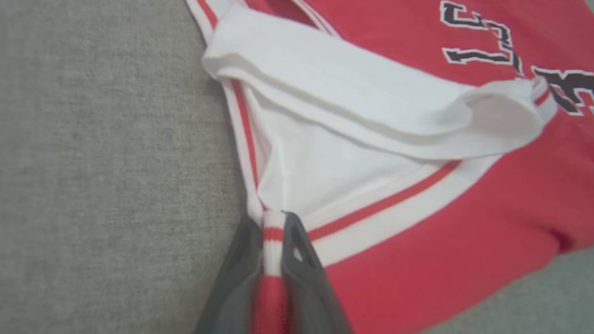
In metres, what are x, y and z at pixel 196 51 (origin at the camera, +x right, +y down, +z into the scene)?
(-0.039, -0.044, 0.120)

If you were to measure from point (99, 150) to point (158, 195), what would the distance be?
0.075 feet

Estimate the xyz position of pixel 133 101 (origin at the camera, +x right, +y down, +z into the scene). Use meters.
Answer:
(-0.055, -0.022, 0.102)

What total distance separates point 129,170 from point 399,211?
0.299ft

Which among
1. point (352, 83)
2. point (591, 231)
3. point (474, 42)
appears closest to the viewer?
point (352, 83)

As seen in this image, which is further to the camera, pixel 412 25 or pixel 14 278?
pixel 412 25

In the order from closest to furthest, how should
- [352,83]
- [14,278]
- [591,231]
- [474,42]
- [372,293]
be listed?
[14,278], [372,293], [352,83], [591,231], [474,42]

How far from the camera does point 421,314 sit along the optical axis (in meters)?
0.10

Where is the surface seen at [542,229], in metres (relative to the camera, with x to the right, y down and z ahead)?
(0.105, 0.027, 0.138)

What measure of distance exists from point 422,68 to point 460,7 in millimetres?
74

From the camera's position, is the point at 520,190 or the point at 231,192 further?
the point at 520,190

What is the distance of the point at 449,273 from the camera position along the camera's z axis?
0.11 meters

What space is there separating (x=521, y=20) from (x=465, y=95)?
14.3 centimetres

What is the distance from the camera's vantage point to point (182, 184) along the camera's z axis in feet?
0.32

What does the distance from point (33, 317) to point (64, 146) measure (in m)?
0.05

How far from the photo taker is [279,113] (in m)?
0.11

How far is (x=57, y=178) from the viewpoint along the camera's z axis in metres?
0.08

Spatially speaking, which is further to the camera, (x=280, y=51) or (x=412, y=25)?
(x=412, y=25)

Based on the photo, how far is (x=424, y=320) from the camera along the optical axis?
104 millimetres

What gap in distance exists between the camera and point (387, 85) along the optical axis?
0.13 meters

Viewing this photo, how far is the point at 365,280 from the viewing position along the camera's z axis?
100 mm

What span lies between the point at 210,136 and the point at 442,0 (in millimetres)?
169

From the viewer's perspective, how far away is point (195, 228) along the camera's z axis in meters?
0.09
